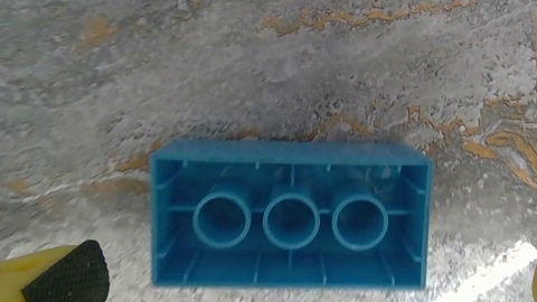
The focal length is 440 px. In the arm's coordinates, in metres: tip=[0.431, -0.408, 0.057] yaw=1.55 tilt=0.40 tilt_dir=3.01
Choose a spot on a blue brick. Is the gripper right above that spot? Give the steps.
Blue brick: pixel (251, 214)
Going straight down, the gripper lands at: (312, 239)
Gap right in the image ≈ -0.015 m
Gap up in the image ≈ 0.010 m
Image right, in the arm's axes = (cos(yaw), sin(yaw)) = (cos(1.55), sin(1.55)) = (0.021, 1.000)
Image up, in the arm's axes = (-sin(yaw), cos(yaw)) = (-1.000, 0.021)
Move = gap right × image right + gap up × image up = -0.015 × (0.021, 1.000) + 0.010 × (-1.000, 0.021) = (-0.010, -0.015) m
Goal = tip + move = (0.431, -0.408) + (-0.010, -0.015) = (0.421, -0.423) m
Length of the move = √((-0.010)² + (-0.015)²) = 0.018 m
Lined up (within 0.02 m)? 0.018 < 0.02, so yes
